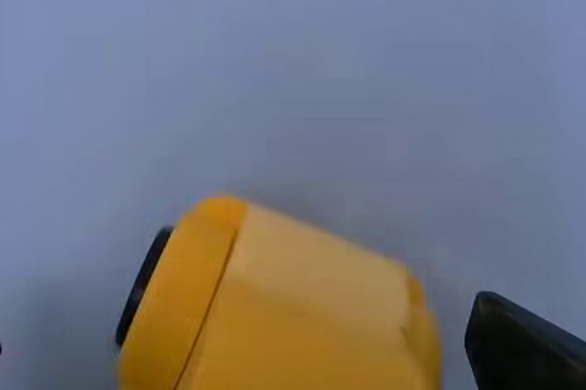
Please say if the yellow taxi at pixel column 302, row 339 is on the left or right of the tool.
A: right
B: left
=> A
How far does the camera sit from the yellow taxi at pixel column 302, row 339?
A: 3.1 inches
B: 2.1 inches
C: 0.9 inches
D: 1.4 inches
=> A
